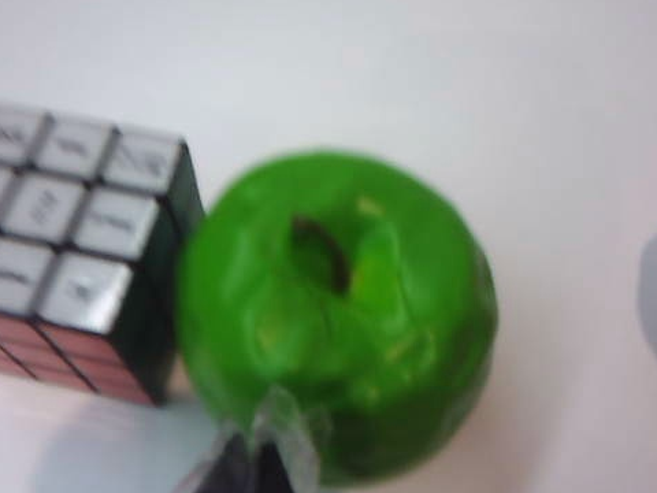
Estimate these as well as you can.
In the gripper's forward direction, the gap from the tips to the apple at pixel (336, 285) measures 5 cm.
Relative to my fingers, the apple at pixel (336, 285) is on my right.
